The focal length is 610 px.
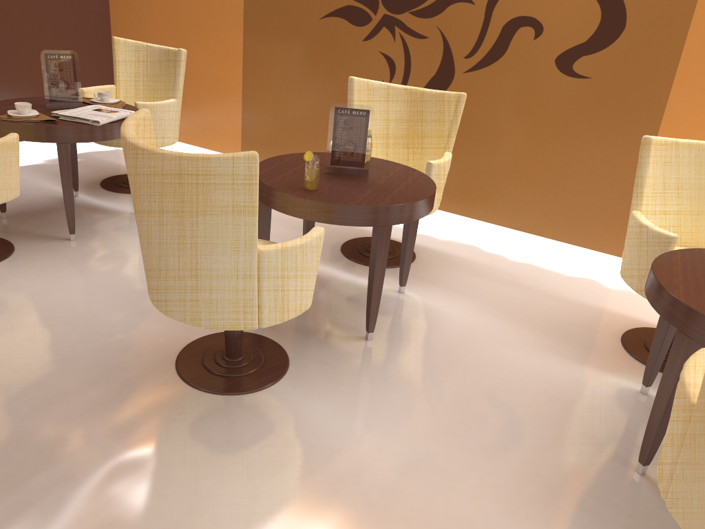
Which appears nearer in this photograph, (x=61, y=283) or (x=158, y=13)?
(x=61, y=283)

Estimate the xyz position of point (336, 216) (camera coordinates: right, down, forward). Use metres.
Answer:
(-0.07, -0.20, 2.57)

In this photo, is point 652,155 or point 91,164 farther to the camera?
point 91,164

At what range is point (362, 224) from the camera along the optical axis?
2.59 m

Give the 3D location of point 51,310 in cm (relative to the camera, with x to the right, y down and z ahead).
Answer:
(-141, 21, 286)

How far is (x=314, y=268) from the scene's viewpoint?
2.29 m

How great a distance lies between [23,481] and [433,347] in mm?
1734

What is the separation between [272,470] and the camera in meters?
2.06

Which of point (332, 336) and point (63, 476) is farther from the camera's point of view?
point (332, 336)

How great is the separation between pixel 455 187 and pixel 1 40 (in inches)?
143

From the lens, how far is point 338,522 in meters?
1.88

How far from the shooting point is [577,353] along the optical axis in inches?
116

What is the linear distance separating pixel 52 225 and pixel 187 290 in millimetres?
2126

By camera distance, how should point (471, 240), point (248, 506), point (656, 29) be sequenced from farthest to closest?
1. point (471, 240)
2. point (656, 29)
3. point (248, 506)

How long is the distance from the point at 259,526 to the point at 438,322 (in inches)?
60.6

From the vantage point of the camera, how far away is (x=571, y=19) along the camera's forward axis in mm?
3613

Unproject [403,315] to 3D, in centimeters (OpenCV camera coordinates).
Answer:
(26, 26, 314)

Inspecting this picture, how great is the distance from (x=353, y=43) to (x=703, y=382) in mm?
3580

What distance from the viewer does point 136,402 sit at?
7.59 feet

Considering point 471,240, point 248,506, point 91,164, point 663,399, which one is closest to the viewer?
point 248,506

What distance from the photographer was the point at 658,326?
2.56 metres

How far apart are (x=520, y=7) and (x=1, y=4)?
12.5 ft

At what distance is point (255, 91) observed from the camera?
4922 mm
